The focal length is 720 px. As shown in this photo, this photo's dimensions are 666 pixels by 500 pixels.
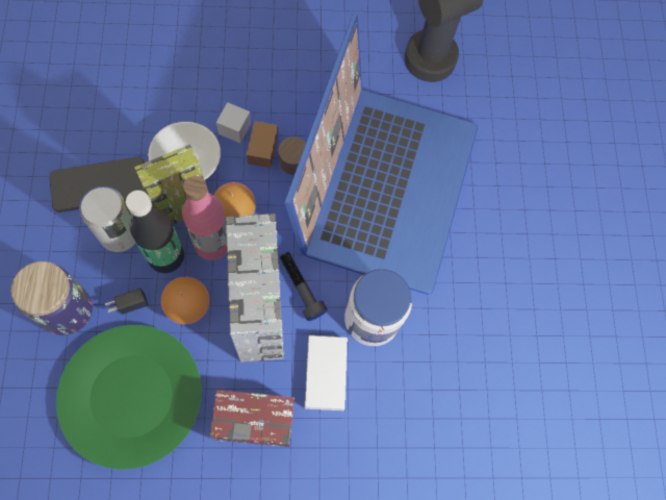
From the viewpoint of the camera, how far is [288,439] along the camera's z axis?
3.383ft

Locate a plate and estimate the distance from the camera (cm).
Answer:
(128,397), 110.1 cm

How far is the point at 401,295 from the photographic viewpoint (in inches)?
40.77

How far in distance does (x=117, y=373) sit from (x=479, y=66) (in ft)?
2.72

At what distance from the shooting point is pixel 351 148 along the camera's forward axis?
124.8 cm

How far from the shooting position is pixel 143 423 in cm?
109.0

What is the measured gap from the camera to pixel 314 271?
3.893 feet

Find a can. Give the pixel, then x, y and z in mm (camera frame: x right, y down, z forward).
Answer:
(107,218), at (-333, -47, 1068)

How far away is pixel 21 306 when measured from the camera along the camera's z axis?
100.6cm

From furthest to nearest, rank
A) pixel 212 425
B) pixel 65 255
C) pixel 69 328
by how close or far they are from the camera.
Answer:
pixel 65 255
pixel 69 328
pixel 212 425

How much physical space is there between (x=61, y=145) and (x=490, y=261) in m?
0.75

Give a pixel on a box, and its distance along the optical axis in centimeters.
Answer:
(252, 418), 103.8 centimeters

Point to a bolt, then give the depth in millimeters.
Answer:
(303, 290), 1146 millimeters

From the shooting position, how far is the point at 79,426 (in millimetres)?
1077

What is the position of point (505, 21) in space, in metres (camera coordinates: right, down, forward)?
(0.325, -0.432, 1.367)

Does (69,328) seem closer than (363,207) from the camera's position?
Yes

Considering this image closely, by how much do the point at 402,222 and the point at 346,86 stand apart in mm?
241

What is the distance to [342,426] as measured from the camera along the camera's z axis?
1.11 m

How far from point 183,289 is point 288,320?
0.576 ft

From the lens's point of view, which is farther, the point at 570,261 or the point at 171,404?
the point at 570,261

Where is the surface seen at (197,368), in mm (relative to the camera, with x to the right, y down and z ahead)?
(-208, 181, 1109)
